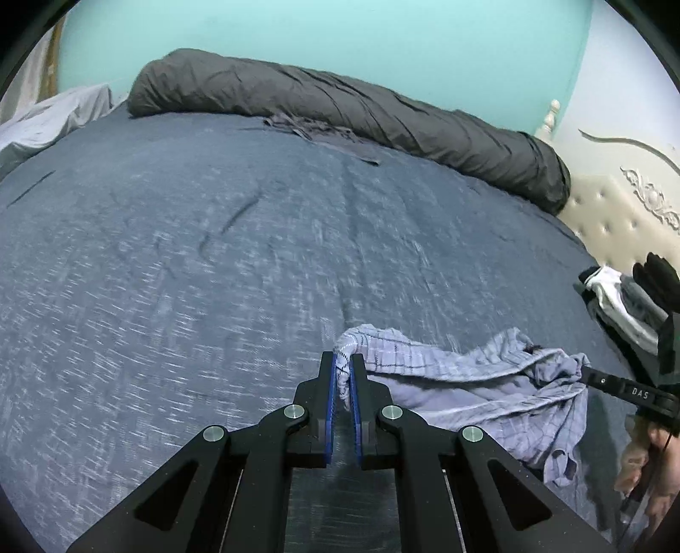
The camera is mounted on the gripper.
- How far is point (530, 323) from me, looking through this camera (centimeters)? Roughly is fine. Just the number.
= 31
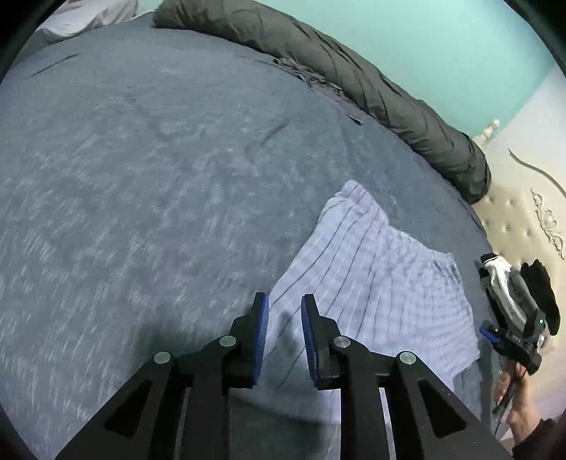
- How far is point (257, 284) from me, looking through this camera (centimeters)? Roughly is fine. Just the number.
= 15
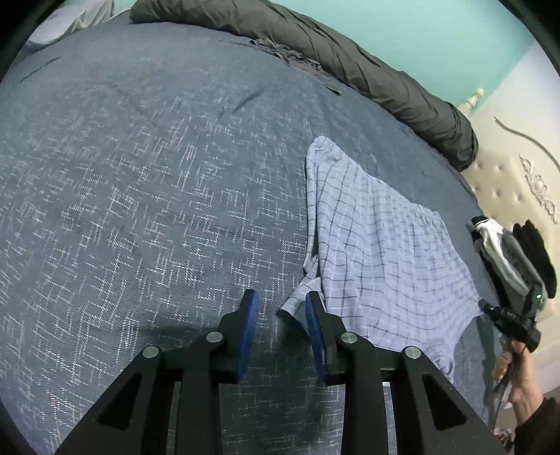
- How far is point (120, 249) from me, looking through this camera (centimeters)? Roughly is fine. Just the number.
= 11
